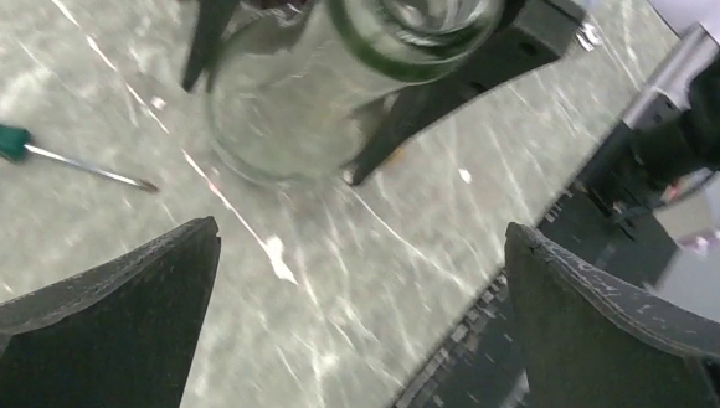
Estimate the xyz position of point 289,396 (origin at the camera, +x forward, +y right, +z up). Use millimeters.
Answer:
(340, -43, -118)

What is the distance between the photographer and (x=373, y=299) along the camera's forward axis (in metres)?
0.38

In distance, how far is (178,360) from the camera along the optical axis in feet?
0.41

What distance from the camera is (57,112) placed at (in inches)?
13.31

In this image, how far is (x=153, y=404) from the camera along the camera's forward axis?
113 millimetres

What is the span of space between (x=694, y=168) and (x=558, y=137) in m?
0.13

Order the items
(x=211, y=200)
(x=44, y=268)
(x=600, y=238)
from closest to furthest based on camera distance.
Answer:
1. (x=44, y=268)
2. (x=211, y=200)
3. (x=600, y=238)

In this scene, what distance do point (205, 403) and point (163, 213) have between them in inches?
4.61

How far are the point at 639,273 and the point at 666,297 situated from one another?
3.6 cm

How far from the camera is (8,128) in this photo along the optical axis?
12.16 inches

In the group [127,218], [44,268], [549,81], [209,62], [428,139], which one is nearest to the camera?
[209,62]

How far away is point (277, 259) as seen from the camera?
36.4 cm

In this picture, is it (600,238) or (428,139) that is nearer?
(428,139)

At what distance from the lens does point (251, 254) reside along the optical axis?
358mm

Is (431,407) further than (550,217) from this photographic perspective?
No

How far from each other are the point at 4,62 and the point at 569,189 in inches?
17.73

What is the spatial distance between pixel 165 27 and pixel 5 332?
1.168 feet

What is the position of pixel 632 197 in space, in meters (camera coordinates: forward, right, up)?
(0.505, 0.263, 0.006)

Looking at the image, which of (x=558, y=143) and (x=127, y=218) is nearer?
(x=127, y=218)

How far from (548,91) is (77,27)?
414mm

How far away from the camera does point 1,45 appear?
1.108ft

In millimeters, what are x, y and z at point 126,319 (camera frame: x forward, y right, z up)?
(100, -42, -21)

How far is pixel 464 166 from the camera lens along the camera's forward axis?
0.45 m
